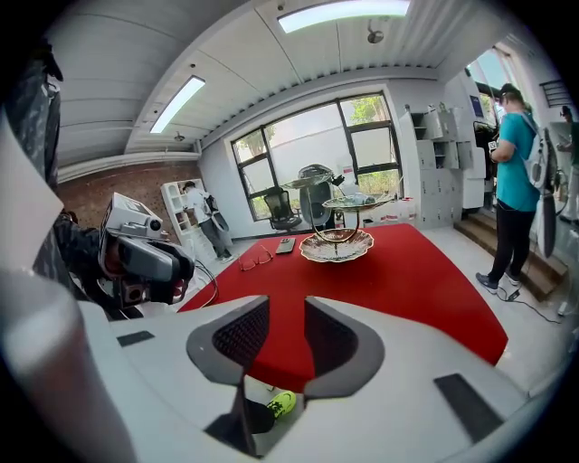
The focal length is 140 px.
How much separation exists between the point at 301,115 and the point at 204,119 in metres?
2.03

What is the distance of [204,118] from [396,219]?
4.16m

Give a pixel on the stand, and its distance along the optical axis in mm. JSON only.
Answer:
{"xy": [336, 243], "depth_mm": 468}

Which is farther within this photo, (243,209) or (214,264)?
(243,209)

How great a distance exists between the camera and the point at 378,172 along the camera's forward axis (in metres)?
2.35

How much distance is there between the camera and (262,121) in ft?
8.19

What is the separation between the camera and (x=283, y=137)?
2.68 meters

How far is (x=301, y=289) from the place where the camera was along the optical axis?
35.4 cm

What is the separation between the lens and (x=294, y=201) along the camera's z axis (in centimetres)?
308.8

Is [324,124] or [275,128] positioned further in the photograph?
[275,128]

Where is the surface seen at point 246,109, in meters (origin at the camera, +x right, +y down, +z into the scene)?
(-0.891, -2.543, 2.270)

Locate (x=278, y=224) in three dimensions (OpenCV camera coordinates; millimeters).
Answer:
(-200, -103, 2556)

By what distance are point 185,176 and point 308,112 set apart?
3333 mm

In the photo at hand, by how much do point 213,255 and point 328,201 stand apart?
10.211ft

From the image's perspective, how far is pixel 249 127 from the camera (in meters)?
2.57

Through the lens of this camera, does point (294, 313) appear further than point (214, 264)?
No

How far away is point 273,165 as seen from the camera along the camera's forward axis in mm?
2980

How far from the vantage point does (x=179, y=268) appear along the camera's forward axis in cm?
10.9
